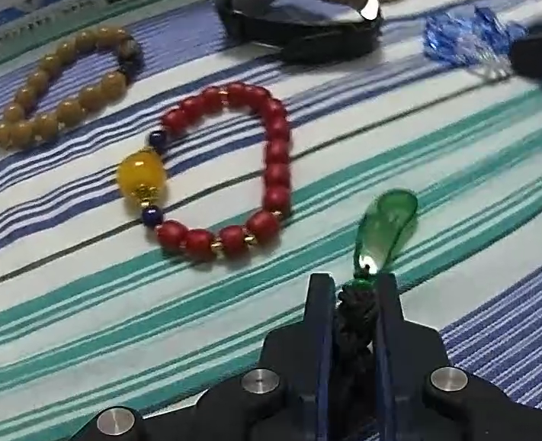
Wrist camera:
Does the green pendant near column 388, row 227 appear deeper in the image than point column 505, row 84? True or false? false
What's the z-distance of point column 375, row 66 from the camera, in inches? 7.3
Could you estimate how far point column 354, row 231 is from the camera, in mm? 144
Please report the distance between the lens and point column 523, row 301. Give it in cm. 12.2
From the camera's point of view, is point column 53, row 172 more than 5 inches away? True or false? true
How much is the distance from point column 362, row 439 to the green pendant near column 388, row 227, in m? 0.062
